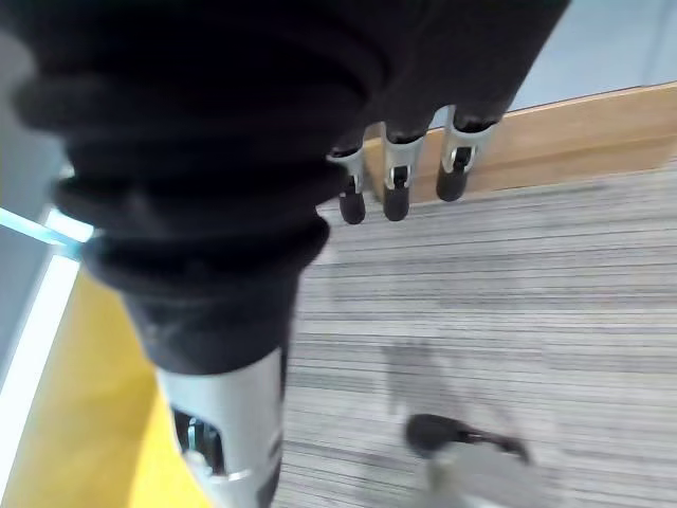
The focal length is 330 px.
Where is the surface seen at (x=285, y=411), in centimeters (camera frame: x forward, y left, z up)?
(61.5, 6.9, -26.0)

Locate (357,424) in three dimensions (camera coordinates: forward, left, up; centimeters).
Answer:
(57.2, -5.9, -26.5)

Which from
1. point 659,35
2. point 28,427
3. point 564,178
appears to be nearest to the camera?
point 659,35

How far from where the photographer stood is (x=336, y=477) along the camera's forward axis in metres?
0.551

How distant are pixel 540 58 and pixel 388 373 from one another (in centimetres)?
49.6

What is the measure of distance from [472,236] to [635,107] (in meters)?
0.282

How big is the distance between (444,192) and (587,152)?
522 millimetres

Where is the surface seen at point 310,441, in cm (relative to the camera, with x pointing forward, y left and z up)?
(58.2, 2.1, -29.9)

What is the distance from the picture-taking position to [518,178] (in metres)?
0.603

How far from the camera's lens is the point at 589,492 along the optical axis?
0.469 m

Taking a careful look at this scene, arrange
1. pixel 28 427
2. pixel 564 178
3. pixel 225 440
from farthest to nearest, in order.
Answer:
1. pixel 564 178
2. pixel 28 427
3. pixel 225 440

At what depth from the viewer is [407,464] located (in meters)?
0.531

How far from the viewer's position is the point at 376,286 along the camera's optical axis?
25.60 inches

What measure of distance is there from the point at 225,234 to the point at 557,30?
19.61 inches

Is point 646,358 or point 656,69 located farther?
point 646,358

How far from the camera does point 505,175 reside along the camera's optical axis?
0.600 m

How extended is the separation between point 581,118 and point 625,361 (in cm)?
36.9

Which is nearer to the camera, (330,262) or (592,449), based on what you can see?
(592,449)

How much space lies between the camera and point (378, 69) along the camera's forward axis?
0.218ft

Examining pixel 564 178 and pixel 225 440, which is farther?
pixel 564 178

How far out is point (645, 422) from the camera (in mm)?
478

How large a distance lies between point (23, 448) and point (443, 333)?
0.667 metres

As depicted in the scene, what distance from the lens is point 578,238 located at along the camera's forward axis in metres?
0.581
